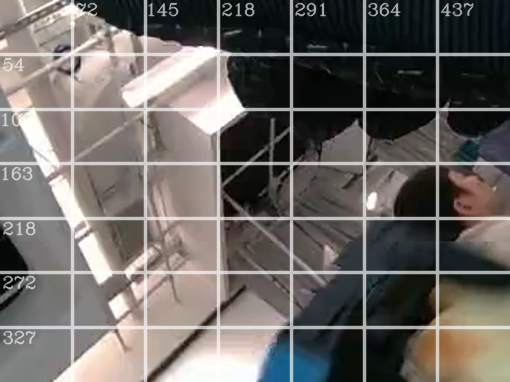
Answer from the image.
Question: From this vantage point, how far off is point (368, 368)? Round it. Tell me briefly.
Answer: About 0.20 meters from the camera.

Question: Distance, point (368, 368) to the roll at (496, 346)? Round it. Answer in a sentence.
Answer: The distance is about 0.05 meters.

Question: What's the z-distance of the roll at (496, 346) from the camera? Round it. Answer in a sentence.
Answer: It's about 0.19 meters away.

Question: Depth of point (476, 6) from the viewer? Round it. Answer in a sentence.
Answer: The camera is 0.07 meters from point (476, 6).

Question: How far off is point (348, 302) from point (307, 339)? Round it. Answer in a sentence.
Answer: My estimate is 0.02 meters.

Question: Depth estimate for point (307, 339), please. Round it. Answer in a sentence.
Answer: Its depth is about 0.19 meters.

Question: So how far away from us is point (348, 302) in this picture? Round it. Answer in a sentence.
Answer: It's about 0.20 meters away.

